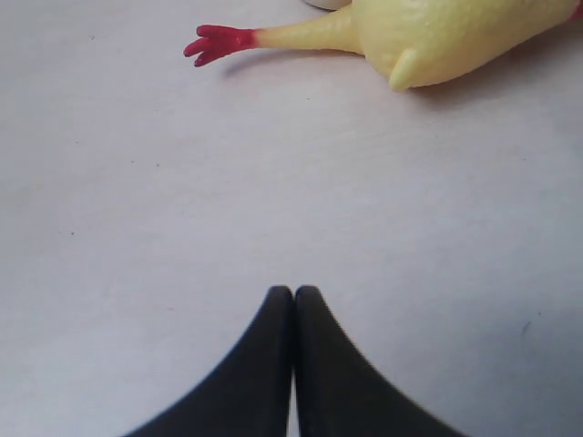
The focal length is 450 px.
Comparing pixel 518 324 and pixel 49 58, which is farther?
pixel 49 58

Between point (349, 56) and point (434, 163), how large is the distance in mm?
97

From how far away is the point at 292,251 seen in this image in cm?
23.8

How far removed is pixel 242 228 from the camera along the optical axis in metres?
0.25

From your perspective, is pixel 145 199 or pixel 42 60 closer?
pixel 145 199

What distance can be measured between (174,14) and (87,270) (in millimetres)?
199

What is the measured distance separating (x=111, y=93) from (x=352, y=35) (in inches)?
6.38

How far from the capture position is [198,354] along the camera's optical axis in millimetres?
217

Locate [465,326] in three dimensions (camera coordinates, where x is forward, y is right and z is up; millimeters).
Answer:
(214, 83, -61)

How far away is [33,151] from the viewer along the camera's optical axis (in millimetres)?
284

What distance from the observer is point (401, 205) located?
0.808ft

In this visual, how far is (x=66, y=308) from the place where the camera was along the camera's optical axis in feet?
0.77

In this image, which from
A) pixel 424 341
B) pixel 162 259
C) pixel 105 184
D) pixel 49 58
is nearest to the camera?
pixel 424 341

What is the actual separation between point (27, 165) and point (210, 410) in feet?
0.88

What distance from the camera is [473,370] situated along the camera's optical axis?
20.5cm

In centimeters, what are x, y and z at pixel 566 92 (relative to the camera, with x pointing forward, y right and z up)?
(27.3, 16.6, 6.4)

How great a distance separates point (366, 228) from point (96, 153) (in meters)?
0.17

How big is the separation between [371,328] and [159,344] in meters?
0.10

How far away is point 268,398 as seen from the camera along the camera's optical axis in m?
0.07

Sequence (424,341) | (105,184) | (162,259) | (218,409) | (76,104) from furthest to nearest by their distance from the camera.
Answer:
(76,104) > (105,184) > (162,259) > (424,341) > (218,409)

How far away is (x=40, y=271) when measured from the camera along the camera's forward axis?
24.4cm

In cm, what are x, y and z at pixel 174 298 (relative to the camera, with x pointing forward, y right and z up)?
(23.1, -5.9, -5.1)

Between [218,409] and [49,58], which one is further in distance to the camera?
[49,58]
